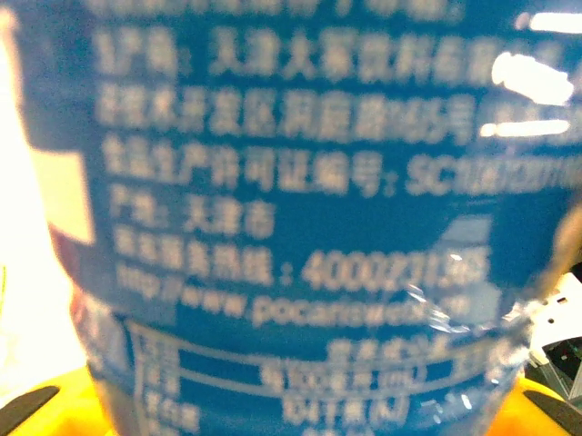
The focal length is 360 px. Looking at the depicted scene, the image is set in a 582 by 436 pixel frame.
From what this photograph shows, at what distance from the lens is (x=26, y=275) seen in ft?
1.165

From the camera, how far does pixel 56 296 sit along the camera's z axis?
0.361 metres

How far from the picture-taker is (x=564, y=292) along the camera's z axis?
0.346 meters

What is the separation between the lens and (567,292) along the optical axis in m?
0.345

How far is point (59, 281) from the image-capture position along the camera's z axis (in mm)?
373

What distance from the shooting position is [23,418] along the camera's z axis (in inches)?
2.47

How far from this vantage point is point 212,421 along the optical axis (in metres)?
0.058

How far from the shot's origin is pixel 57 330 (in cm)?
34.1

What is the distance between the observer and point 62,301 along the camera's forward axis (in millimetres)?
362
